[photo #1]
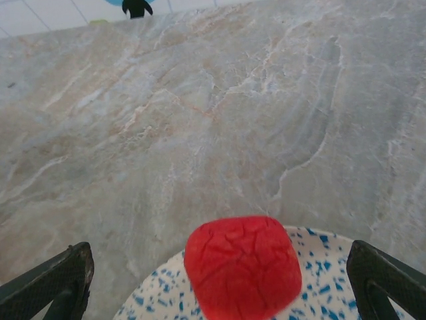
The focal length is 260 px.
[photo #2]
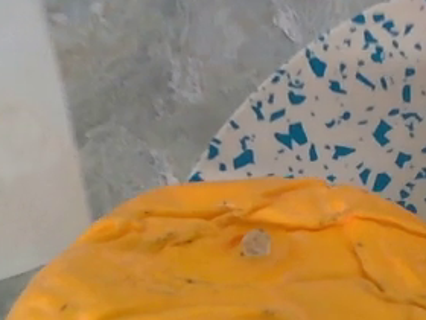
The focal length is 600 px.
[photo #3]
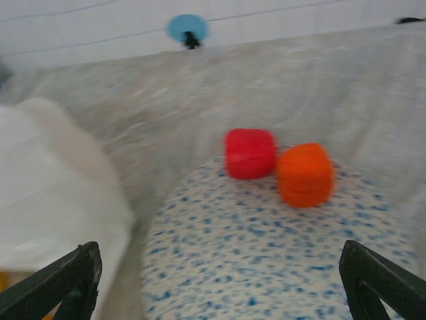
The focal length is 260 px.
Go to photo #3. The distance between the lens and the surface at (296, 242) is 0.255 meters.
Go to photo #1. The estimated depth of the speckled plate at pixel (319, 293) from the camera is 0.159 meters.
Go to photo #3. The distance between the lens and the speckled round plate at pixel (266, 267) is 0.249 meters.
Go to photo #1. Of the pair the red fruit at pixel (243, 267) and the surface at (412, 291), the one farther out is the red fruit at pixel (243, 267).
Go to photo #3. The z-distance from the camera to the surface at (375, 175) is 0.278 meters.
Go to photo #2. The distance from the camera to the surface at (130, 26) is 0.220 meters.
